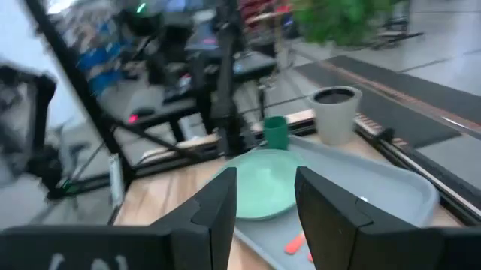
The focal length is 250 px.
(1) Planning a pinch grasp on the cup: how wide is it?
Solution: 0.075m
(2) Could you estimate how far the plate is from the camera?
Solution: 0.637m
